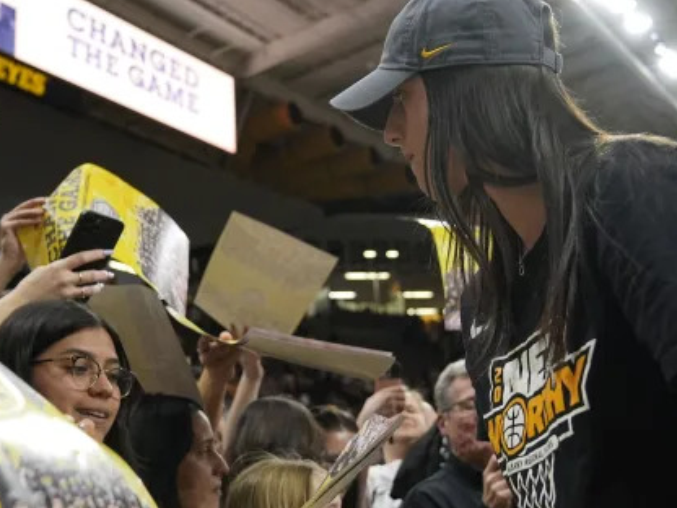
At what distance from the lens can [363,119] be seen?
1465 mm

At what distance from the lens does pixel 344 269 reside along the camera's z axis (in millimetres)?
11836

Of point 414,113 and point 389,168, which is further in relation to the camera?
point 389,168

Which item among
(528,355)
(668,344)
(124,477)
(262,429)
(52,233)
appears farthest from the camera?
(262,429)

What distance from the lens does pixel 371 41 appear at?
9.31 m

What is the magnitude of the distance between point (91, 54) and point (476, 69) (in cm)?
552

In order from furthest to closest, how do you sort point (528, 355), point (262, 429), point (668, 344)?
point (262, 429) > point (528, 355) > point (668, 344)

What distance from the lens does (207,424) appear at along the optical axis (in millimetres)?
2469

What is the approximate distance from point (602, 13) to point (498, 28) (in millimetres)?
7585

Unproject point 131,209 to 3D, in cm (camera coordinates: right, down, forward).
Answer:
(-51, -11, 265)

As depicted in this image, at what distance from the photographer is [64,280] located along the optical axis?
208cm

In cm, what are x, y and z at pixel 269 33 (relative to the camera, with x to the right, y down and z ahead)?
(-58, -185, 899)

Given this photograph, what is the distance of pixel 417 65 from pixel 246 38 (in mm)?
7916

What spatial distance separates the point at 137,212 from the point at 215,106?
4906 millimetres

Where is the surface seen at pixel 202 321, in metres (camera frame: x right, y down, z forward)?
(-0.82, 0.41, 6.50)

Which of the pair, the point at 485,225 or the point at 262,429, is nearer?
the point at 485,225

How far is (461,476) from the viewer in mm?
3198

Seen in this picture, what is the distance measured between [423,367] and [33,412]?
37.0ft

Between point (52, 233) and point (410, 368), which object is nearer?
point (52, 233)

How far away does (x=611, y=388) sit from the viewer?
111cm

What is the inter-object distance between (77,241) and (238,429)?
3.75ft

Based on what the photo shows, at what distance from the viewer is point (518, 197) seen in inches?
49.6

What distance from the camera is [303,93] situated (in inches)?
400
